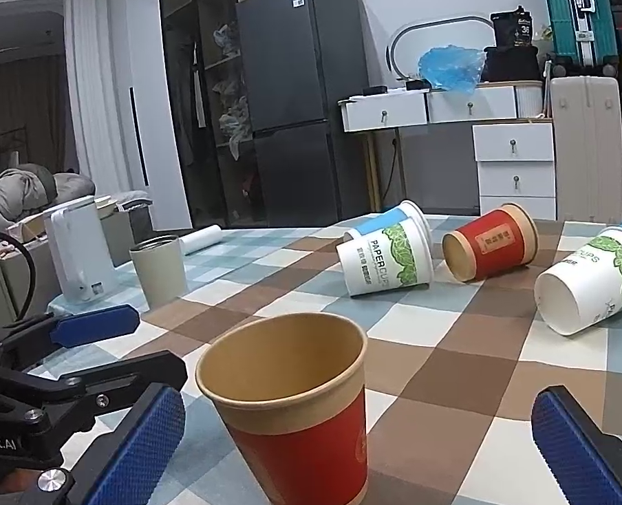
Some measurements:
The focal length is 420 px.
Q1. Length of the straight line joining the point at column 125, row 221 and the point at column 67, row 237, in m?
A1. 0.46

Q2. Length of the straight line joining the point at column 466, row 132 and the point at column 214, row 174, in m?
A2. 1.63

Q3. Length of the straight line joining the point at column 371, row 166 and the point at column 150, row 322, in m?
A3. 1.99

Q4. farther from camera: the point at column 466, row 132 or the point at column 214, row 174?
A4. point at column 214, row 174

